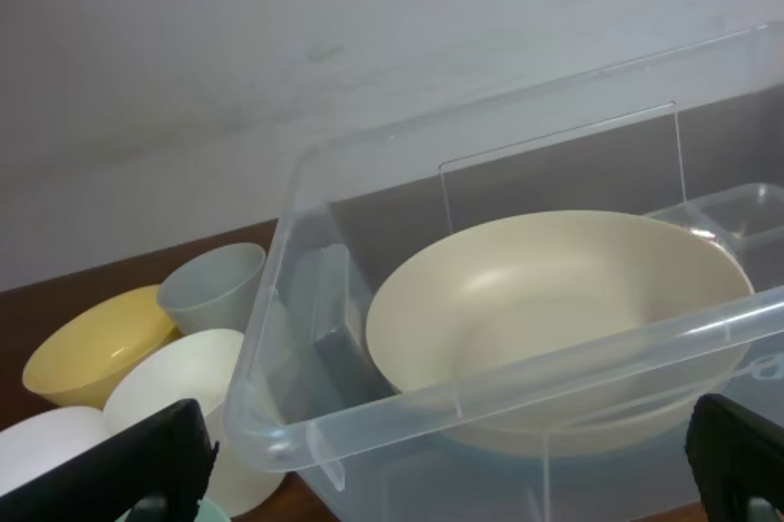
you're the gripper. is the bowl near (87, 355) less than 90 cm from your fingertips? yes
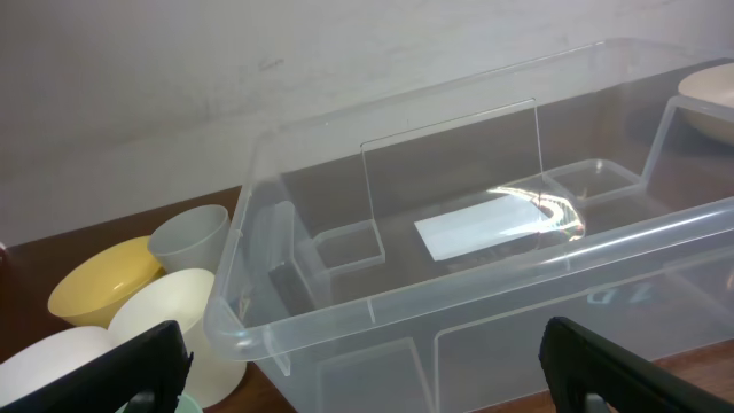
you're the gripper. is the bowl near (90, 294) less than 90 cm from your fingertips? yes
